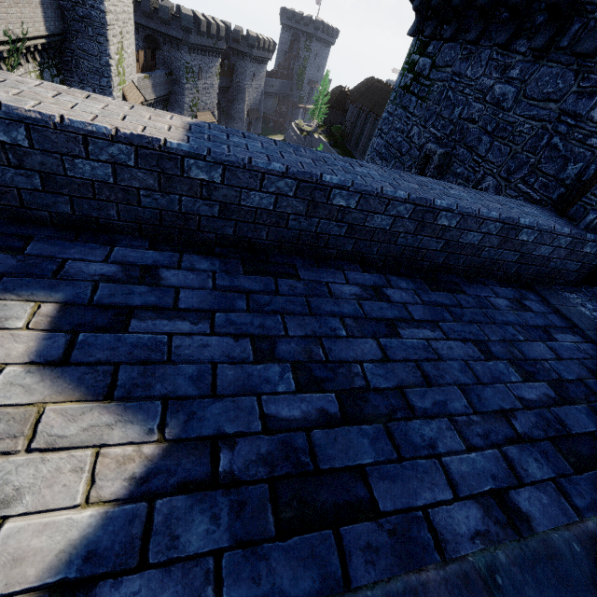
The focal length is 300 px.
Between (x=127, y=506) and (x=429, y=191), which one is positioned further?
(x=429, y=191)

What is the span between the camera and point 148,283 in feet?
8.88

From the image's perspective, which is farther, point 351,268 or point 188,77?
point 188,77

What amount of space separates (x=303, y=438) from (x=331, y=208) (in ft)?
7.95

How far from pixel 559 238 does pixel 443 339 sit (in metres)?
2.98

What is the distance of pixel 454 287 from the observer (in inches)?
170

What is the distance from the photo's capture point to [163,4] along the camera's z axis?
36750mm

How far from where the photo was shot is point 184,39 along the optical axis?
1515 inches

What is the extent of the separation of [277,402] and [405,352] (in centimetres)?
146

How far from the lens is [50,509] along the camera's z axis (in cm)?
142

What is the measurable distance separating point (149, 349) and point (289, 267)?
1.82 m

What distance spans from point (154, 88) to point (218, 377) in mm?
47948

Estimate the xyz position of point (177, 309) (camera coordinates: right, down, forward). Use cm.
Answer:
(-105, 9, 259)

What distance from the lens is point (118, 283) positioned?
2574mm

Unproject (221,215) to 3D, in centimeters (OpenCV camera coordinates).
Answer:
(-82, -88, 317)

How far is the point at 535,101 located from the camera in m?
5.71

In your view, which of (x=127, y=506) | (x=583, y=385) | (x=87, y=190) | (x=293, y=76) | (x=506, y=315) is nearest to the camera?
(x=127, y=506)

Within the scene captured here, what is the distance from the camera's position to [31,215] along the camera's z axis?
2.78m

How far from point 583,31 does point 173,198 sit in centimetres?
733

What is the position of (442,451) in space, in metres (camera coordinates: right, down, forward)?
(1.08, 1.15, 2.23)

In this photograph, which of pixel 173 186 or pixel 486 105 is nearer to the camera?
pixel 173 186

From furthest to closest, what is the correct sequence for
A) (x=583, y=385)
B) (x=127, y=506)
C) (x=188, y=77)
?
(x=188, y=77), (x=583, y=385), (x=127, y=506)

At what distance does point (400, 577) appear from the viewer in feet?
2.43
